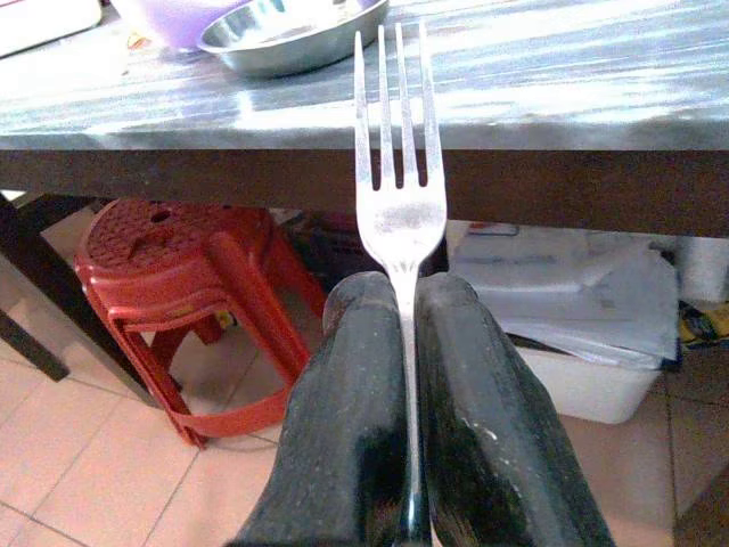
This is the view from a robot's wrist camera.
point [650, 112] distance to camera = 18 cm.
depth of the fork at [403, 220] = 11 cm.
point [146, 398] distance from viewpoint = 102 cm.
